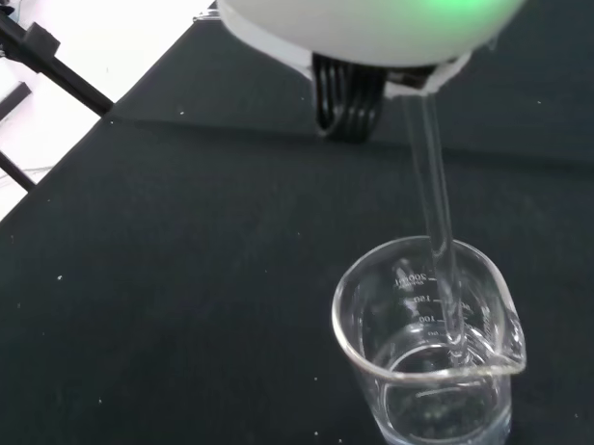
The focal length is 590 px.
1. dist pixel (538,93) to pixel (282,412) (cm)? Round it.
29 cm
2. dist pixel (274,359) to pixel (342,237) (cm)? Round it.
10 cm
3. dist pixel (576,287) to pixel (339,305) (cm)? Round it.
16 cm
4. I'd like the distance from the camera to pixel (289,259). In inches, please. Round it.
15 in
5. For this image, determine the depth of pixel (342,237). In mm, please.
389 mm
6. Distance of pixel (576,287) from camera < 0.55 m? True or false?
True
